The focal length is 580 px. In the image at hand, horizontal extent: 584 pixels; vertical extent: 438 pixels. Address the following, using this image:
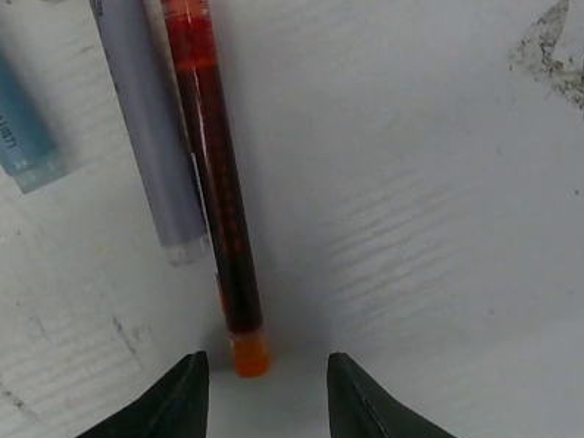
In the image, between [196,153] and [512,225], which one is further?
[512,225]

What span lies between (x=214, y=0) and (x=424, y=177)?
0.07 m

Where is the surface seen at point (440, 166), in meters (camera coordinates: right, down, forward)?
(0.037, -0.013, 0.146)

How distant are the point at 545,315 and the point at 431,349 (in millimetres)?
32

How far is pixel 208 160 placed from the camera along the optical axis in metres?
0.13

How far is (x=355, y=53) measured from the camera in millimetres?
137

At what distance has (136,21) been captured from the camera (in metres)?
0.12

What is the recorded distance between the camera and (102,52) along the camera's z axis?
13.1 centimetres

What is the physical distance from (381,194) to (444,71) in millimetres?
32

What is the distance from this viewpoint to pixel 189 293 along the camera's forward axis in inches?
5.77

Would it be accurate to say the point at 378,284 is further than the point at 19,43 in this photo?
Yes

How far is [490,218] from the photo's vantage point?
0.15m

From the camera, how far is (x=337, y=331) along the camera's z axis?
15.3cm

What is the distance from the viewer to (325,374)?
156 millimetres

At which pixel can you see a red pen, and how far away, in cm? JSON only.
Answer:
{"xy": [212, 188], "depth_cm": 13.2}

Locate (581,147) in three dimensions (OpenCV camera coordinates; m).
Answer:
(0.073, -0.018, 0.148)

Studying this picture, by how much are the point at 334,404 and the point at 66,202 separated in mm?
79
